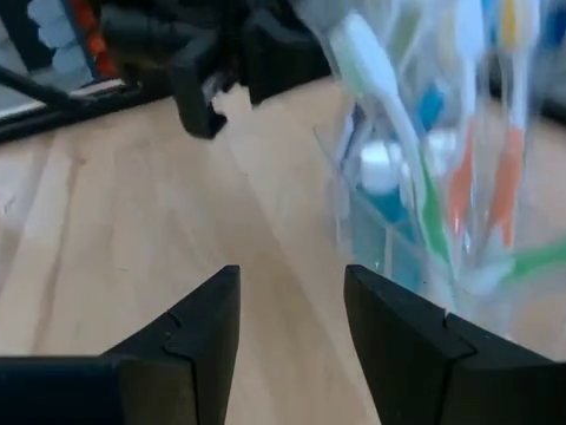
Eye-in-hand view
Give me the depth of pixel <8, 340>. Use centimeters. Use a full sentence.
Pixel <8, 340> is at a depth of 26.6 centimeters.
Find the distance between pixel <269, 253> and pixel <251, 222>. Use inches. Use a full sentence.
From pixel <269, 253> to pixel <251, 222> it is 1.7 inches.
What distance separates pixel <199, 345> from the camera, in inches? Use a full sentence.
Pixel <199, 345> has a depth from the camera of 2.4 inches.
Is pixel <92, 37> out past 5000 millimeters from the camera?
no
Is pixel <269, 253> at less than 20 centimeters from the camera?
no
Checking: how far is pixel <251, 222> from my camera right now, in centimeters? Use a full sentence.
The depth of pixel <251, 222> is 33.8 centimeters.
